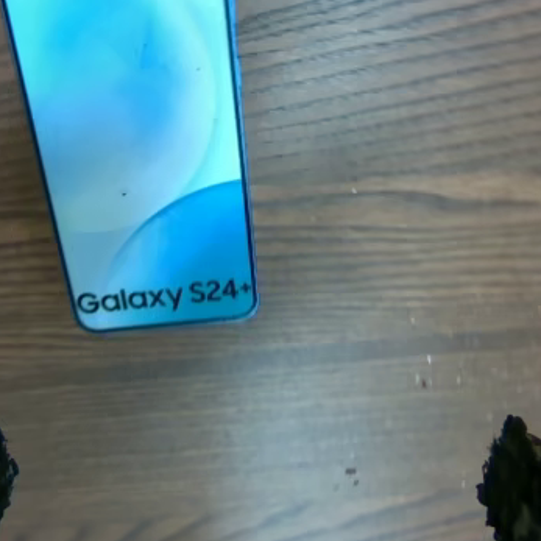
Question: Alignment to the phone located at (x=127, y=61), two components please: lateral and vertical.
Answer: Left by 44mm / up by 62mm.

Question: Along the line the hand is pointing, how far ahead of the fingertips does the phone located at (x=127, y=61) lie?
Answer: 115mm.

